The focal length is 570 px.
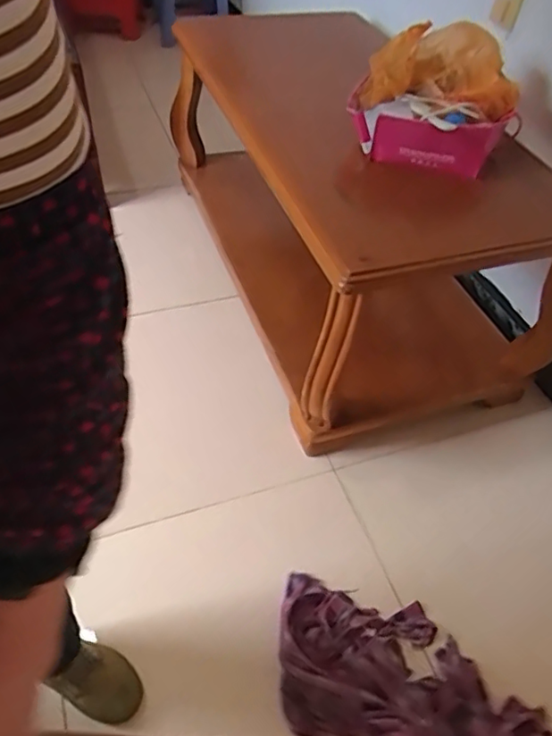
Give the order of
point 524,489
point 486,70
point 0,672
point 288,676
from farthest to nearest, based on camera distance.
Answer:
point 524,489 → point 486,70 → point 288,676 → point 0,672

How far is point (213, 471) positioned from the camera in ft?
4.117

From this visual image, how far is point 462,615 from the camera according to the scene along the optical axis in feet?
4.942

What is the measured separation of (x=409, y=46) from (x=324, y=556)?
1006 mm

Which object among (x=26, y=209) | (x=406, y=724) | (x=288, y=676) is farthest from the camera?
(x=288, y=676)

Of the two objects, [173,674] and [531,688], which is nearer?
[173,674]

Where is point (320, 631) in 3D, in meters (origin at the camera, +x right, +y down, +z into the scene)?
(0.077, 0.461, 0.997)

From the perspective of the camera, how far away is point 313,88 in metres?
1.785

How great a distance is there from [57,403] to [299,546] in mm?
918

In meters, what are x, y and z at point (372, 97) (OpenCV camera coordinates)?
(0.182, -0.513, 1.083)

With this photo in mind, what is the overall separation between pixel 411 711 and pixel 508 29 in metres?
1.330

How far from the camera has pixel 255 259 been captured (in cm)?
184.4

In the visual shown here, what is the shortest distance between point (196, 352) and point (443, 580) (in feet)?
3.010

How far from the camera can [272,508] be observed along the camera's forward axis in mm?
1193

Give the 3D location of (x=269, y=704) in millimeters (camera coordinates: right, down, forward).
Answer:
(-11, 568, 964)

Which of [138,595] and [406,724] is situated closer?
[406,724]

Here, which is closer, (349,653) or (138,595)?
(349,653)

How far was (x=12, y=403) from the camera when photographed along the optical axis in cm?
30.2

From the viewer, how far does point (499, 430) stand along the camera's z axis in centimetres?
154.4

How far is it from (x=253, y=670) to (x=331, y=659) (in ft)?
0.461

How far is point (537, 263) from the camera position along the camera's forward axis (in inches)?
45.28

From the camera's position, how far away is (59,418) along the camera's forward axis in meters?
0.305

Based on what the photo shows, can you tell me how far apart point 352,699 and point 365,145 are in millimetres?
962
